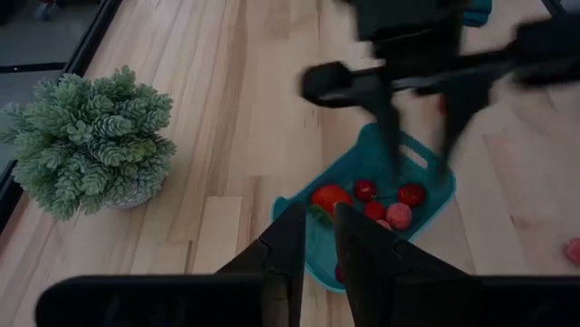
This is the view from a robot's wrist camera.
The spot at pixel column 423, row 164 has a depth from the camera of 0.297 metres.
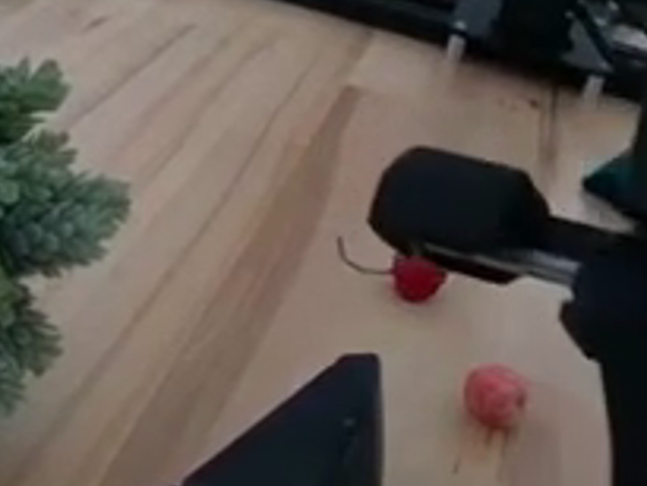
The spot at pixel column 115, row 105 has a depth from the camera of 0.586 metres.
